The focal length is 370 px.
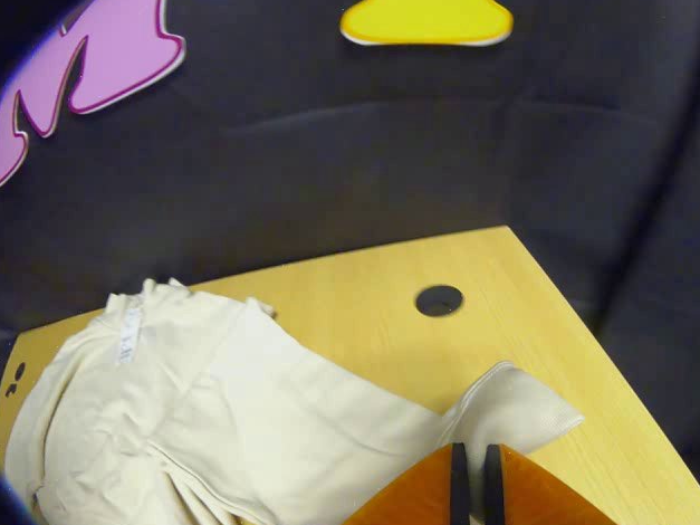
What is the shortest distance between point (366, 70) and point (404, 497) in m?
0.38

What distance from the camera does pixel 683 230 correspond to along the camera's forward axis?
11.77 inches

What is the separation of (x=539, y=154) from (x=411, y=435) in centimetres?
39.7

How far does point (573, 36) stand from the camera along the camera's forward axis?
266 millimetres

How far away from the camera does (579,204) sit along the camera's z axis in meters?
0.41

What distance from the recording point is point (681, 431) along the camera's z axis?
0.35 metres

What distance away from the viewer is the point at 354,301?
0.42 metres

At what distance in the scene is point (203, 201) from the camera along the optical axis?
0.42 m

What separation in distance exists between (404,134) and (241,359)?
0.32 meters

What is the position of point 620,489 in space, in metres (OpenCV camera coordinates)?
(0.174, 0.184, 0.146)

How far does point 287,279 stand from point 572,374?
0.37 m

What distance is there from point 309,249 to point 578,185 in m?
0.39

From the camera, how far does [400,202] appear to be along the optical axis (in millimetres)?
453

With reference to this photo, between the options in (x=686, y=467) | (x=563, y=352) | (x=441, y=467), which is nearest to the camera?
(x=441, y=467)

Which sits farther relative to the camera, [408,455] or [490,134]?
[490,134]

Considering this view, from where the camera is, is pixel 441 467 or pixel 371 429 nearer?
pixel 441 467

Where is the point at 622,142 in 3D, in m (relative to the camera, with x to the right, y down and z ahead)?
(0.328, -0.189, 0.334)

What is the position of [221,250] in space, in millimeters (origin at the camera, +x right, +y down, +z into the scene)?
(-187, -22, 491)

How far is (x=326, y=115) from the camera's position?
356 millimetres

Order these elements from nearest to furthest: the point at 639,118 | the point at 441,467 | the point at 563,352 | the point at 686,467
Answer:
1. the point at 441,467
2. the point at 686,467
3. the point at 563,352
4. the point at 639,118

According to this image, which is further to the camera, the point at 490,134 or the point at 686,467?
the point at 490,134

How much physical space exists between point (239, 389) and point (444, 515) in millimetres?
284

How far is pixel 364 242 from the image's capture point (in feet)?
1.66
